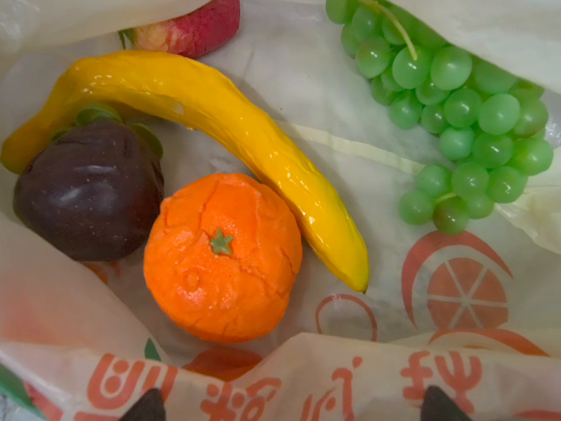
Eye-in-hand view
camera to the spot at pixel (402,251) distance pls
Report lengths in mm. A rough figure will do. Depth: 179 mm.
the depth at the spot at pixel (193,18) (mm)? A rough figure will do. The spot at pixel (193,18) sits about 181 mm away.
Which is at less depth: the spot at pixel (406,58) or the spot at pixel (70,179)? The spot at pixel (70,179), by the look of it.
